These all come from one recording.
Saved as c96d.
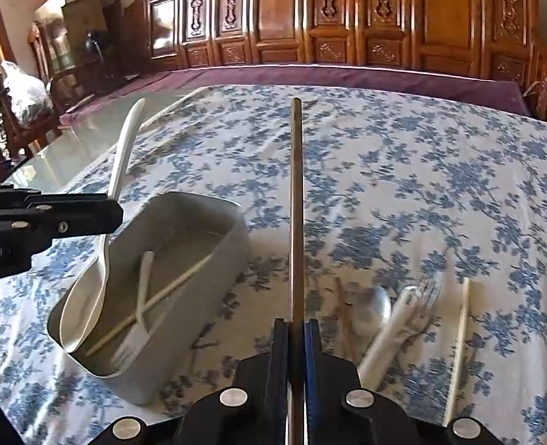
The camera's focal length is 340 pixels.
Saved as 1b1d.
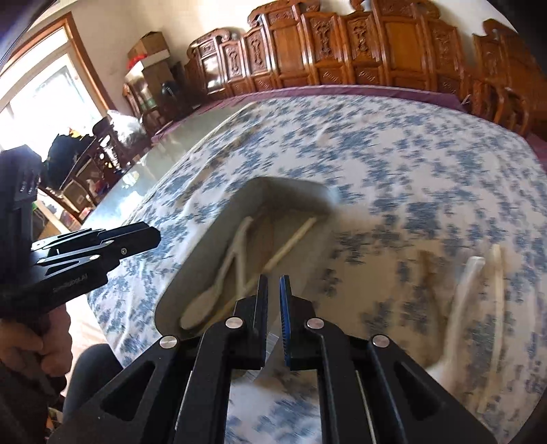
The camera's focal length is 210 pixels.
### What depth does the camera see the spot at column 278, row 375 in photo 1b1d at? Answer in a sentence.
The depth at the spot at column 278, row 375 in photo 1b1d is 157 mm.

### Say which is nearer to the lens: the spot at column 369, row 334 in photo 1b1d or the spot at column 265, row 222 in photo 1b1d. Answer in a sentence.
Between the spot at column 369, row 334 in photo 1b1d and the spot at column 265, row 222 in photo 1b1d, the one more in the foreground is the spot at column 369, row 334 in photo 1b1d.

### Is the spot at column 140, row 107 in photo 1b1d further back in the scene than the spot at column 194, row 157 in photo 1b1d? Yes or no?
yes

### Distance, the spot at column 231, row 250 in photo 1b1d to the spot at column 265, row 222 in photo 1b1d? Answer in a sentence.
The segment joining the spot at column 231, row 250 in photo 1b1d and the spot at column 265, row 222 in photo 1b1d has a length of 59 mm.

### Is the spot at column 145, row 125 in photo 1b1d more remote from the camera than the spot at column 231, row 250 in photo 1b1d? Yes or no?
yes

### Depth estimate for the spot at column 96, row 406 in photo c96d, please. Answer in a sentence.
From the lens, the spot at column 96, row 406 in photo c96d is about 244 mm away.

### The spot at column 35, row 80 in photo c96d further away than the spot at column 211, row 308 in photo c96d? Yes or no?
yes

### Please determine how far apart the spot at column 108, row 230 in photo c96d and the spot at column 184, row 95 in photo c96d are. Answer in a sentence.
In the real scene, the spot at column 108, row 230 in photo c96d and the spot at column 184, row 95 in photo c96d are separated by 766 mm, point to point.

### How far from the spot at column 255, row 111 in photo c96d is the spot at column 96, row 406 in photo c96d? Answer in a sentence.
distance from the spot at column 96, row 406 in photo c96d to the spot at column 255, row 111 in photo c96d is roughly 579 mm

